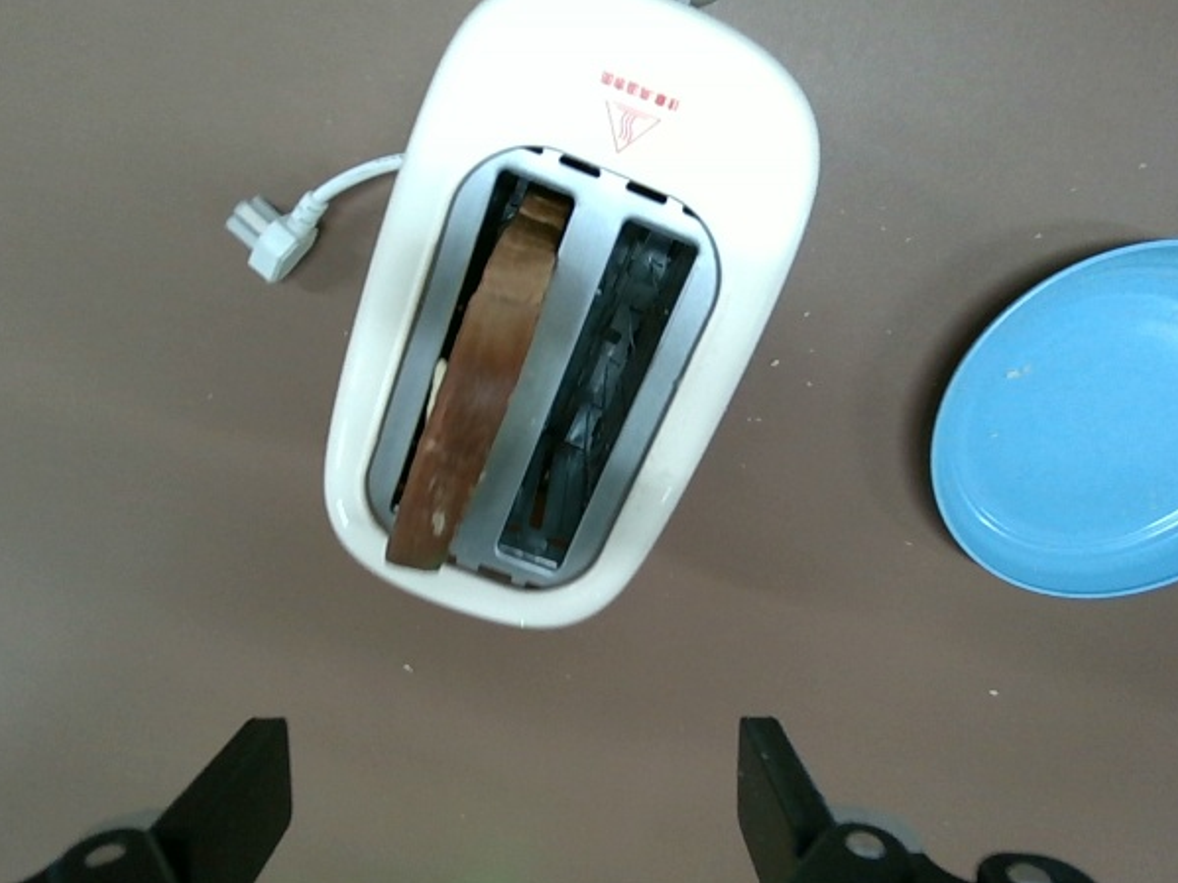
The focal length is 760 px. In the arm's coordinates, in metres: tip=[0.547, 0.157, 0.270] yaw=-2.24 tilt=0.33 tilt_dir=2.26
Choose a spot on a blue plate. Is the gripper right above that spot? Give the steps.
Blue plate: at (1059, 455)
Going straight down, the gripper lands at: (560, 473)
Offset right in the image ≈ 0.262 m
Offset up in the image ≈ -0.051 m (measured parallel to the ground, though from here the point appears above the landing spot)
Image right, in the arm's axes = (cos(yaw), sin(yaw)) = (cos(-2.24), sin(-2.24)) = (-0.620, -0.784)
Image up, in the arm's axes = (-sin(yaw), cos(yaw)) = (0.784, -0.620)
Move = offset right × image right + offset up × image up = 0.262 × (-0.620, -0.784) + (-0.051) × (0.784, -0.620) = (-0.202, -0.174) m
New position = tip + move = (0.547, 0.157) + (-0.202, -0.174) = (0.345, -0.017) m
Length of the move = √((-0.202)² + (-0.174)²) = 0.267 m
Lined up (within 0.02 m)? 0.267 ≥ 0.02, so no
